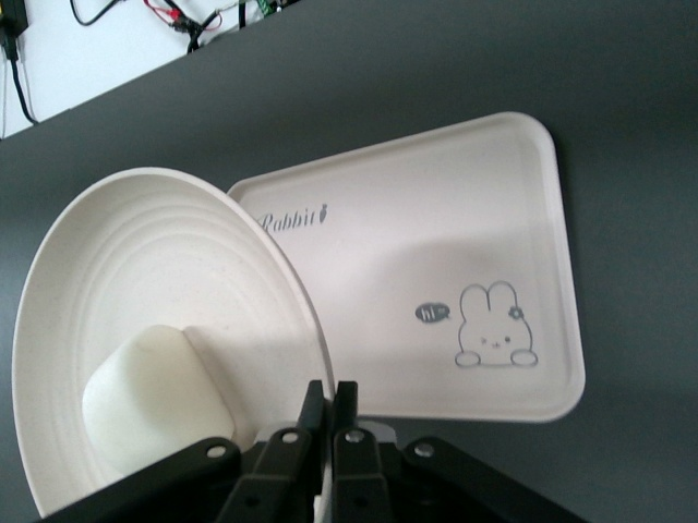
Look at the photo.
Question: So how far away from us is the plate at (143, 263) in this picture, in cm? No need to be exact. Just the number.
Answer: 20

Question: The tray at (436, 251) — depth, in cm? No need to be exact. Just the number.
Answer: 33

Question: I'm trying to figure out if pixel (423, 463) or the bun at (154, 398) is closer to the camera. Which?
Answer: pixel (423, 463)

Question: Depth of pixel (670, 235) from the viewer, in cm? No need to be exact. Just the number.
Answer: 27

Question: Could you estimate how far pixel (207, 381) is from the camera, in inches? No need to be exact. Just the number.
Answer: 7

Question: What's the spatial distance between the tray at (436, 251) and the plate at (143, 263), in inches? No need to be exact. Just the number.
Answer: 8

